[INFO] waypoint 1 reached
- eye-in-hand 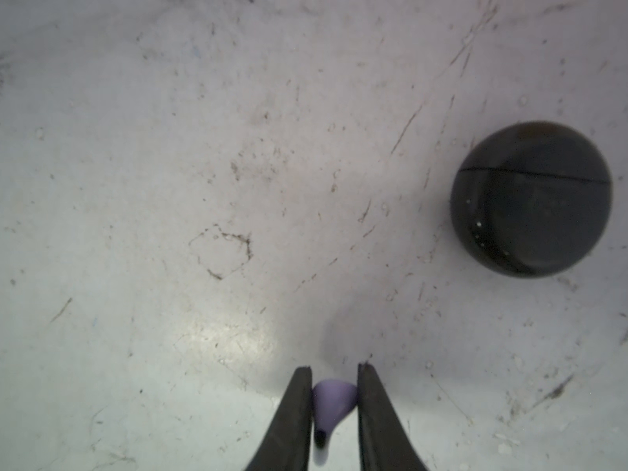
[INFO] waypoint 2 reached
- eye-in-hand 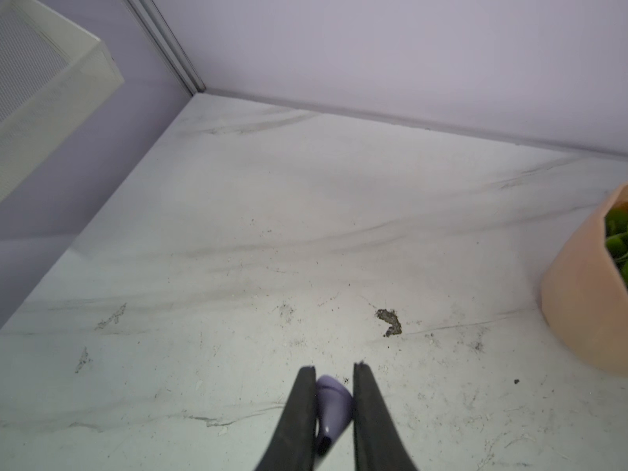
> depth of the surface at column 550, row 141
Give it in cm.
Judging by eye, the surface at column 550, row 141 is 34.3 cm from the camera.
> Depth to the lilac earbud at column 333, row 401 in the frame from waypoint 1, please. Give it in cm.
The camera's distance to the lilac earbud at column 333, row 401 in the frame from waypoint 1 comes out to 8.8 cm.
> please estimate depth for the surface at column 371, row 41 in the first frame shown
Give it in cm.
Measured from the camera, the surface at column 371, row 41 in the first frame shown is 9.6 cm away.
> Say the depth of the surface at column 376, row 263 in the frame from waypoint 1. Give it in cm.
The distance between the lens and the surface at column 376, row 263 in the frame from waypoint 1 is 10.5 cm.
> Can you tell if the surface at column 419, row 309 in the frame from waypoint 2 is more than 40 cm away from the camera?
no
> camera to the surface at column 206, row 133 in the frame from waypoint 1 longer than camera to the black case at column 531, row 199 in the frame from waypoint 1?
yes
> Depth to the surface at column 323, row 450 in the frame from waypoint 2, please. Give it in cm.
Judging by eye, the surface at column 323, row 450 in the frame from waypoint 2 is 8.3 cm from the camera.
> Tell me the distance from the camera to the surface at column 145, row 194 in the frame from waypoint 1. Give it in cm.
In camera coordinates, the surface at column 145, row 194 in the frame from waypoint 1 has a depth of 11.0 cm.
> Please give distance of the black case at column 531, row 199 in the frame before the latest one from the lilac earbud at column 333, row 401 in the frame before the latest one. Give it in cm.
Taking depth into account, the black case at column 531, row 199 in the frame before the latest one and the lilac earbud at column 333, row 401 in the frame before the latest one are 8.9 cm apart.
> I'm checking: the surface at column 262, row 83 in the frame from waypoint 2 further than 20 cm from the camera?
yes
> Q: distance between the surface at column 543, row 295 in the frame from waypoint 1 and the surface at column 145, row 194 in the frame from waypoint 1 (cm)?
The straight-line distance between the surface at column 543, row 295 in the frame from waypoint 1 and the surface at column 145, row 194 in the frame from waypoint 1 is 16.4 cm.
